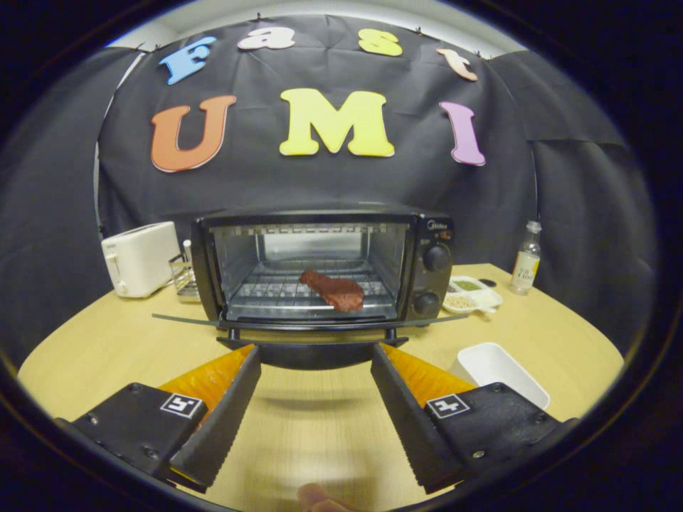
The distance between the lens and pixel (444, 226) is 27.0 cm.
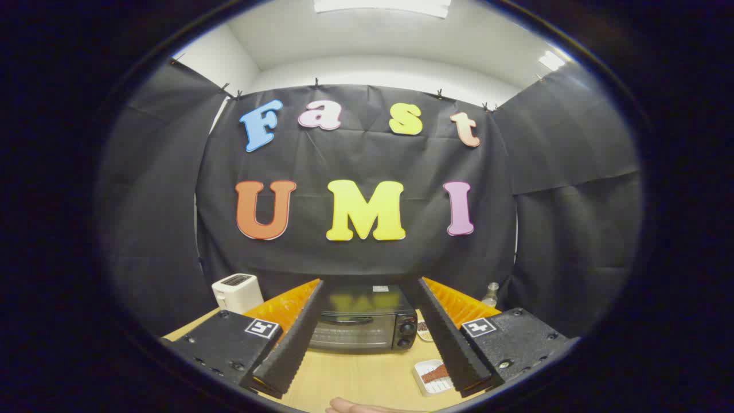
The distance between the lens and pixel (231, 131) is 75.7 cm.
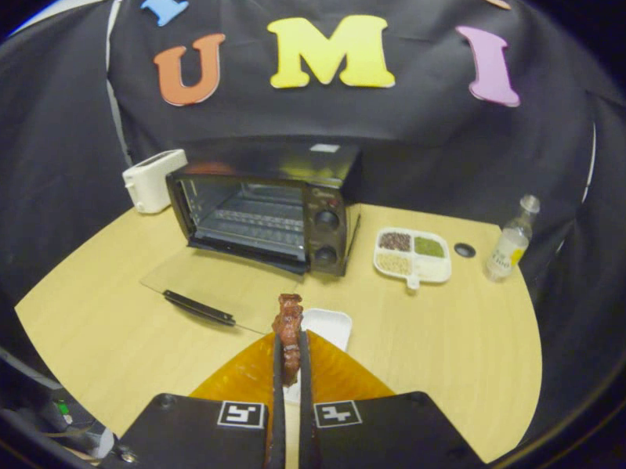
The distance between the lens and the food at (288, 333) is 13.3 cm.
